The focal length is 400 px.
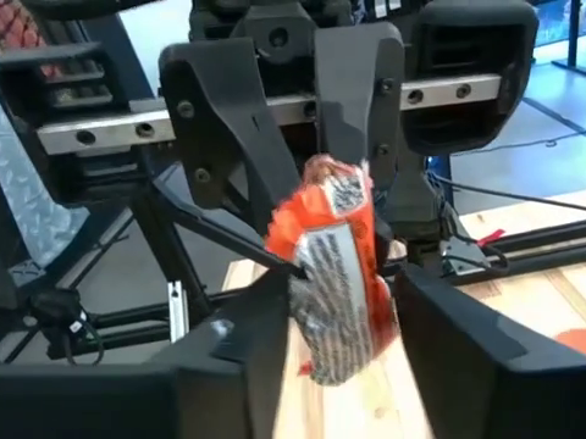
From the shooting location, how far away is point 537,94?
11.247ft

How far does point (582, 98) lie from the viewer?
120.91 inches

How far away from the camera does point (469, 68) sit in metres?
0.154

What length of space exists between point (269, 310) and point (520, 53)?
0.451 ft

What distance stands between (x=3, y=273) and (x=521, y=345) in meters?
0.684

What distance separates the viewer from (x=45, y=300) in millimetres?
622

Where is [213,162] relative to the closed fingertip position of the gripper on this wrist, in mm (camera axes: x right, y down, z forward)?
(-44, -38, 29)

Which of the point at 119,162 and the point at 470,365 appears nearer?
the point at 470,365

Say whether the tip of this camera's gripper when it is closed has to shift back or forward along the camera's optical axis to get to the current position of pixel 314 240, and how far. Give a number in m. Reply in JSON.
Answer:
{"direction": "back", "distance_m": 0.025}

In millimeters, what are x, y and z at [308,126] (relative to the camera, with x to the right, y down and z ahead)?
(6, -36, 153)

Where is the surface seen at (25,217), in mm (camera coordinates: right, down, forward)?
(-1724, -12, 2629)

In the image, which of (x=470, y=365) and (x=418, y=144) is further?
(x=418, y=144)

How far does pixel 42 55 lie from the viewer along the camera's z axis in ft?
0.406

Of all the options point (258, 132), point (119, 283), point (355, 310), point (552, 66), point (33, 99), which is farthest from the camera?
point (552, 66)

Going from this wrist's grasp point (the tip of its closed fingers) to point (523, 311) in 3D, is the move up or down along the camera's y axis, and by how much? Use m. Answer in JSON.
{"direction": "down", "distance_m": 0.103}

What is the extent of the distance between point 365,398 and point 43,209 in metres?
2.969

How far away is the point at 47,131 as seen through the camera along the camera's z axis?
139mm

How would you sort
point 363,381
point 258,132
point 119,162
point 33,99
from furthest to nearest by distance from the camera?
1. point 363,381
2. point 119,162
3. point 33,99
4. point 258,132

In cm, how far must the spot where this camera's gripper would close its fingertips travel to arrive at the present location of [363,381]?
42.0

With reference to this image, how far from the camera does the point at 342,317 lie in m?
0.090

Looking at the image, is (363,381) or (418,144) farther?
(363,381)

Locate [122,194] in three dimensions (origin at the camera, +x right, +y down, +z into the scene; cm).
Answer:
(-6.8, -1.0, 16.1)

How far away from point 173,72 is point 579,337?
0.428m

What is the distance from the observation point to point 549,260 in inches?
21.50

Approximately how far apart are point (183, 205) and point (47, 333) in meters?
0.343

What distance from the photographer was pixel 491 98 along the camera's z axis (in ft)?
0.500

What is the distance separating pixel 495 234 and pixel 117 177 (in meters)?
0.622
